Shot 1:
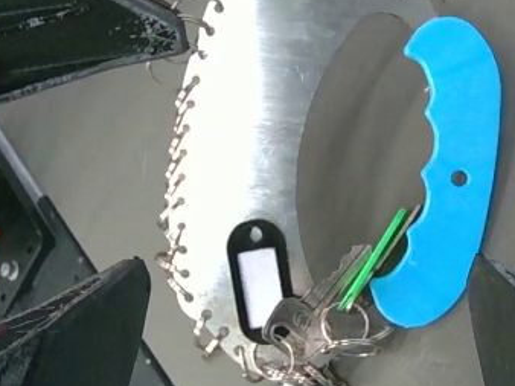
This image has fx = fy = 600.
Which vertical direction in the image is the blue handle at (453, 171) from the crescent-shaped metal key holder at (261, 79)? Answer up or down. down
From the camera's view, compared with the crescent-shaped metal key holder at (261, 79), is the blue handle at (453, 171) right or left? right
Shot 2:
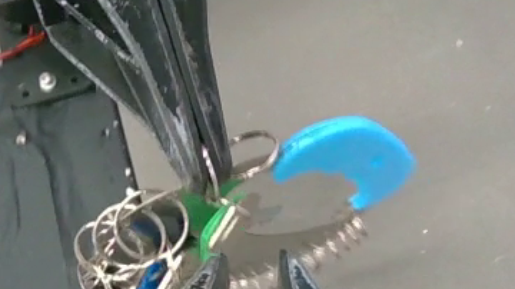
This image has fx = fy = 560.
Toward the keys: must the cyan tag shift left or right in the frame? left
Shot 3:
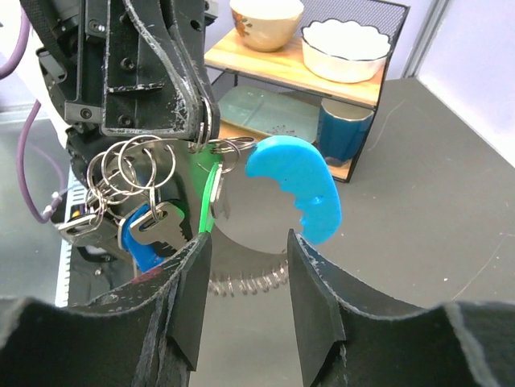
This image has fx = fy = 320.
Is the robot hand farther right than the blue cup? nope
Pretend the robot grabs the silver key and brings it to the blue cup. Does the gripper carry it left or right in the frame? right
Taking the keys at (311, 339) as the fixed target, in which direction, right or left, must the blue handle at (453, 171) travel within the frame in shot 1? left
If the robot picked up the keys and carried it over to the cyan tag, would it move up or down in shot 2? up
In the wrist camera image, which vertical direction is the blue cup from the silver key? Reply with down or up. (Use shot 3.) up
